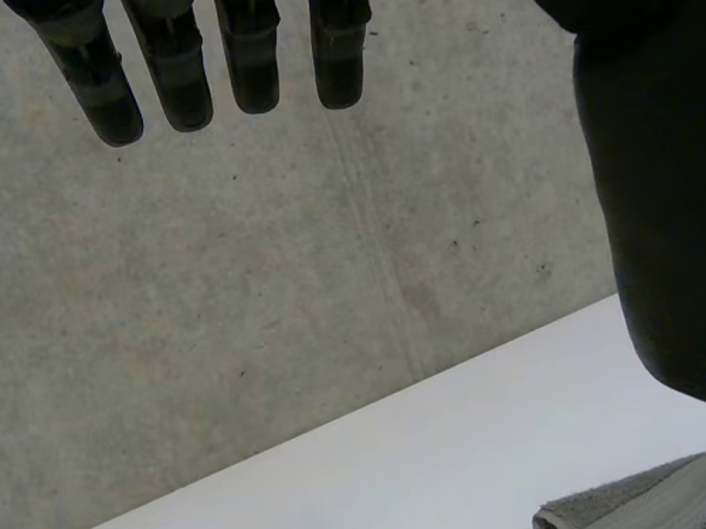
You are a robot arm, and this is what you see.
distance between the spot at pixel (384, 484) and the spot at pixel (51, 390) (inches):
14.8
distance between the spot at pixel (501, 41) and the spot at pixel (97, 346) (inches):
23.9
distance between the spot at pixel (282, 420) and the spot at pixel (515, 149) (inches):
17.9
